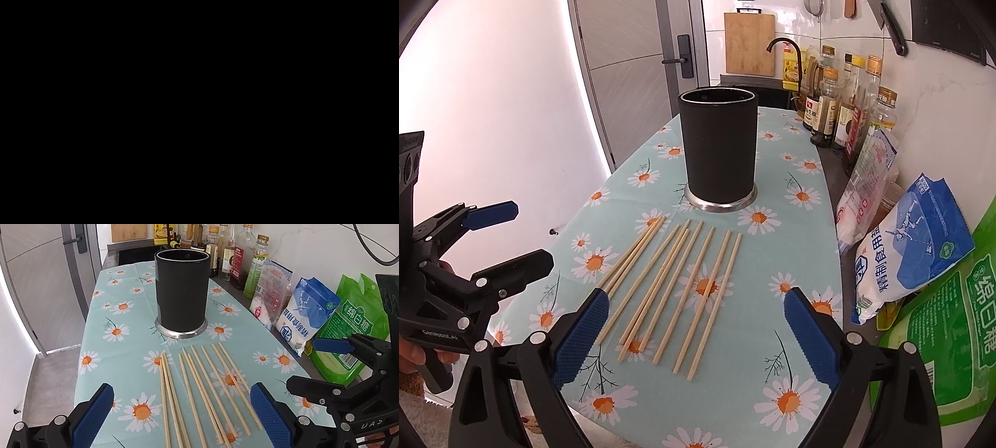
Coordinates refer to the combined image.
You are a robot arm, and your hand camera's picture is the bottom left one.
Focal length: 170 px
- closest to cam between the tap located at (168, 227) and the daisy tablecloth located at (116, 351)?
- the daisy tablecloth
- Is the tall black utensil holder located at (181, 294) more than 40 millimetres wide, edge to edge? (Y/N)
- Y
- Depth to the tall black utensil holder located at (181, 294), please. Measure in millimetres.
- around 301 millimetres
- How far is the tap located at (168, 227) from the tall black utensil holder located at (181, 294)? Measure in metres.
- around 0.915 metres
